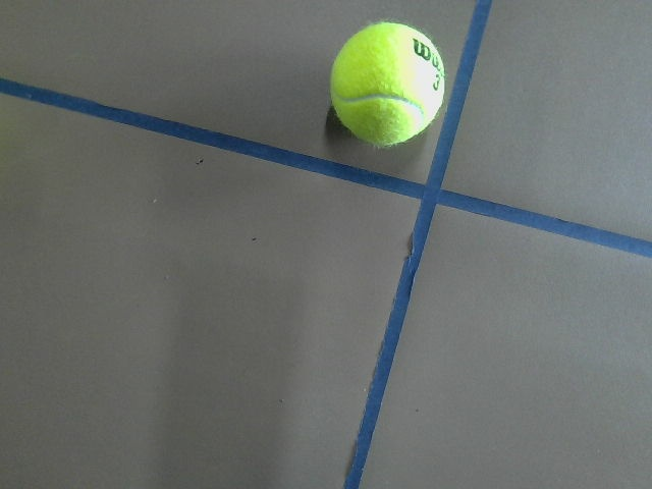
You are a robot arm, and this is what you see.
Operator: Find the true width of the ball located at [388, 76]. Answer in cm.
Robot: Roughly 6.6cm.
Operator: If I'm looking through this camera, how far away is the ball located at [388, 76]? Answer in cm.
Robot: It's 25.5cm away.
